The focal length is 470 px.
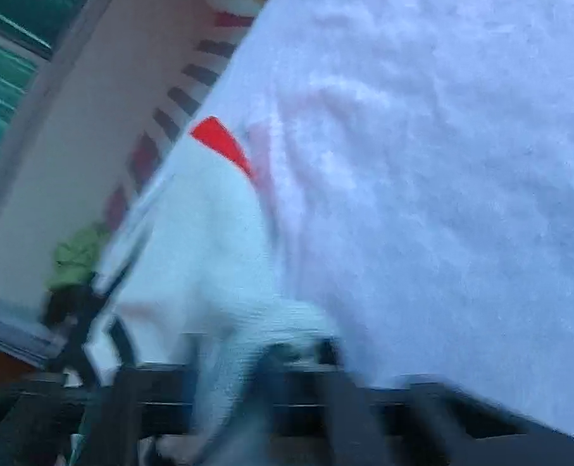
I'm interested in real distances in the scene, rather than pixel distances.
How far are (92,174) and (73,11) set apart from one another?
25.76 inches

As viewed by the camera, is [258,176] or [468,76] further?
[258,176]

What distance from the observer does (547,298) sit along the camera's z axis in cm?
11.2

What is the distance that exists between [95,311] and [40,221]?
1.600 m

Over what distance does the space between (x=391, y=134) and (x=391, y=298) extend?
6.9 centimetres

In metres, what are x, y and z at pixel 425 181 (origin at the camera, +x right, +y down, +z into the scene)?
(0.050, -0.018, 0.162)

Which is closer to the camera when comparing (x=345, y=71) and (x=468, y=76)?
(x=468, y=76)

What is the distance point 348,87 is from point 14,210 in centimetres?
182.6

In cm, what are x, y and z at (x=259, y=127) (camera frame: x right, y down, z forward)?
(-1.6, -6.5, 28.3)

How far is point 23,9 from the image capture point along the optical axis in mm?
1431

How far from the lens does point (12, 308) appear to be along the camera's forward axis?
1755 millimetres

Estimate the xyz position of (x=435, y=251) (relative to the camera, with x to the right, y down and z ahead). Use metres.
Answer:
(0.048, 0.006, 0.147)

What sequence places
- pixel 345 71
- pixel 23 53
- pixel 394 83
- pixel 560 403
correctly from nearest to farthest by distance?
pixel 560 403, pixel 394 83, pixel 345 71, pixel 23 53

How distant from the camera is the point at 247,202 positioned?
0.231 m

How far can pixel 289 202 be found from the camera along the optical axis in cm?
22.3

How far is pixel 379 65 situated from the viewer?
0.208 m

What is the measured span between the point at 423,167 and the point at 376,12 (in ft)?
0.365

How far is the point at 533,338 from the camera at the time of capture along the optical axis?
11.0cm

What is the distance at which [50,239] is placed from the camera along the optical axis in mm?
1747

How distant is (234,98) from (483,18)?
0.213 meters

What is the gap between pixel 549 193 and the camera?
122mm

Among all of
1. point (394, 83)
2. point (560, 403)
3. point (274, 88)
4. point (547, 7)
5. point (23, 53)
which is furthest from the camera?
point (23, 53)
